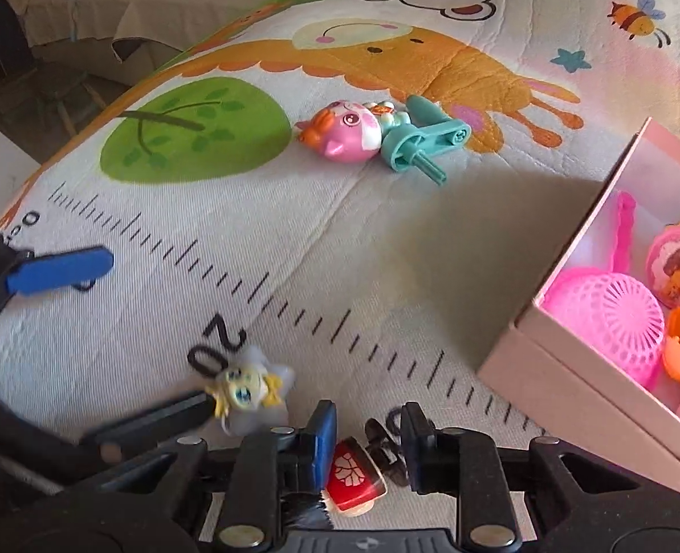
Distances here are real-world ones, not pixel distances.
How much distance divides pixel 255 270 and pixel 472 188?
14.4cm

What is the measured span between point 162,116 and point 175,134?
37 mm

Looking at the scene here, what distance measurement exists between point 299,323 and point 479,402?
95mm

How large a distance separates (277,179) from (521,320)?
0.180 m

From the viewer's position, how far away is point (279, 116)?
30.4 centimetres

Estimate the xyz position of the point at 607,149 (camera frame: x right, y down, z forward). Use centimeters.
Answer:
(21.9, -11.1, 29.2)

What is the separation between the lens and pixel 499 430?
177 mm

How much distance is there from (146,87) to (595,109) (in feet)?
1.453

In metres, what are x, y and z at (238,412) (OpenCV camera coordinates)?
(-0.042, 0.055, 0.164)

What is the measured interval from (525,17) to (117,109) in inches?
18.70

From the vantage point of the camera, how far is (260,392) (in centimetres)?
16.5

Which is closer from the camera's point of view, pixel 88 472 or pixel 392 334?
pixel 88 472

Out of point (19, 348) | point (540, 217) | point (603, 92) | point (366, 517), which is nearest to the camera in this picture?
point (366, 517)

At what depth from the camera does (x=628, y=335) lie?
164 mm

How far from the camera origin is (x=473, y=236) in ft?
0.783

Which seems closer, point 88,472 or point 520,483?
point 520,483

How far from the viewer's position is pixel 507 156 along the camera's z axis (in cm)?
27.8

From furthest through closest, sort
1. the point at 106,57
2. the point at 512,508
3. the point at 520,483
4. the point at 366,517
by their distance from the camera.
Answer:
1. the point at 106,57
2. the point at 366,517
3. the point at 520,483
4. the point at 512,508

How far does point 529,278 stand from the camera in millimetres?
222

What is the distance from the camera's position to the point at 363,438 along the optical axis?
177mm

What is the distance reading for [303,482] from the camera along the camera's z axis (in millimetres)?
93

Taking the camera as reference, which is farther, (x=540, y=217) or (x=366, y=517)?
(x=540, y=217)

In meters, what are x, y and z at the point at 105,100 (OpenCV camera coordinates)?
(-0.761, -0.578, 1.138)
